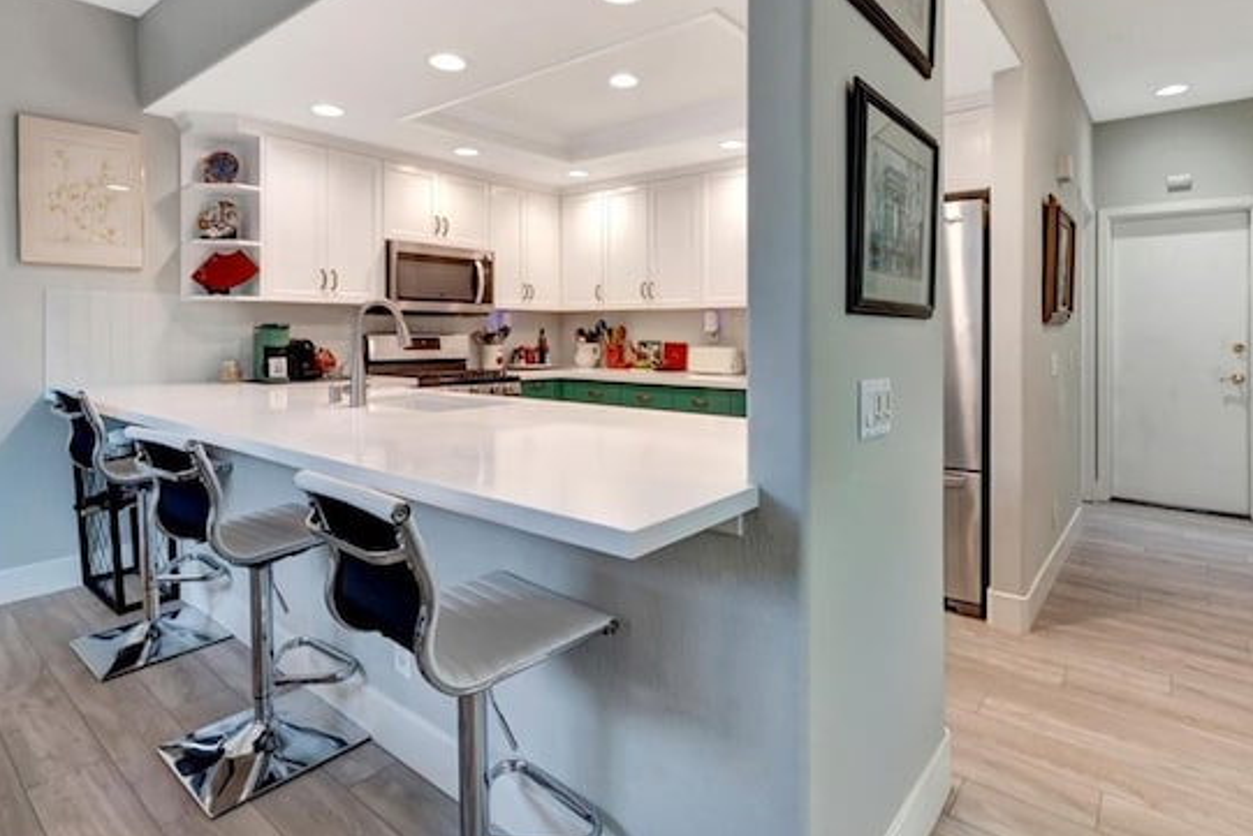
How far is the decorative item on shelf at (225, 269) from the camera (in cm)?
375.0
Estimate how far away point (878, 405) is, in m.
1.506
